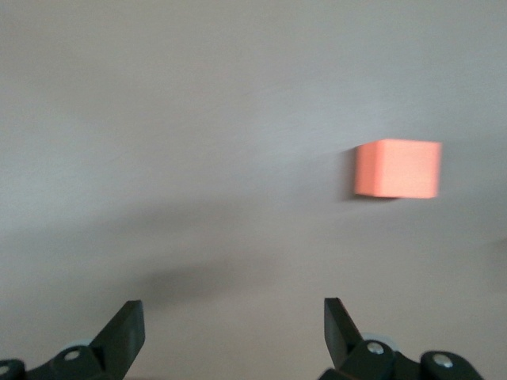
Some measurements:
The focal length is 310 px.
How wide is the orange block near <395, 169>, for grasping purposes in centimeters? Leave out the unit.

6.2

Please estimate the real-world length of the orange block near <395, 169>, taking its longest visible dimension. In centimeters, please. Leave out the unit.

9.4

